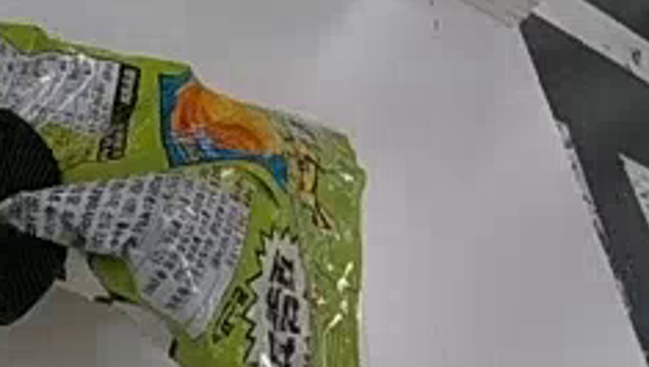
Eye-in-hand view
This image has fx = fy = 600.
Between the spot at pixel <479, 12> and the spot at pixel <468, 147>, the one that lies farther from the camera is the spot at pixel <479, 12>.
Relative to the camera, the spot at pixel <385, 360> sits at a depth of 32.7 cm.
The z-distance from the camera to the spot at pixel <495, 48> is 64.6 cm.
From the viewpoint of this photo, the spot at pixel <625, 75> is 338.9 cm away.
